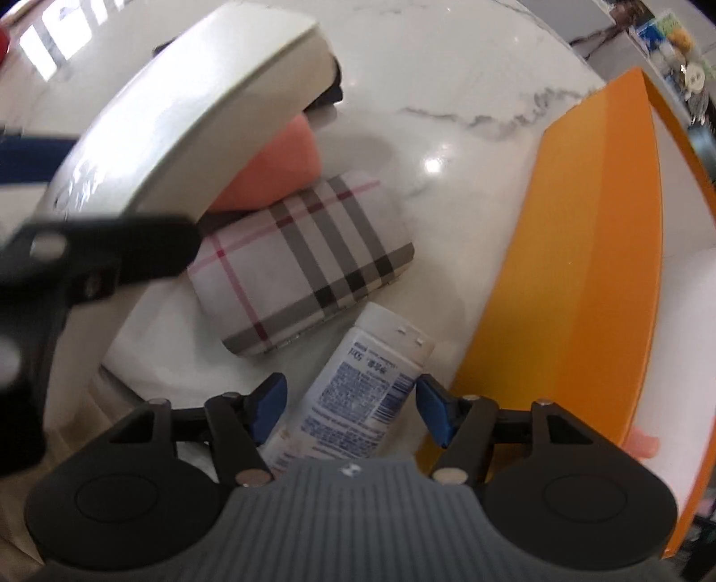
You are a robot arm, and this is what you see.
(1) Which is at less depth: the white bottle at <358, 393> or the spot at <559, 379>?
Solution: the spot at <559, 379>
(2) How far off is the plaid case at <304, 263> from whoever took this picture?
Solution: 14.9 cm
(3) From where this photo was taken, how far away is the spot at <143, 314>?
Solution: 14.9 cm
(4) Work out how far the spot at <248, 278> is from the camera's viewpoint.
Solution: 14.3 cm
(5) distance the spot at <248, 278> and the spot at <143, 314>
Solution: 6.4 cm
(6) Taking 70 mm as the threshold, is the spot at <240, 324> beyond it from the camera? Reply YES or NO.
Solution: YES
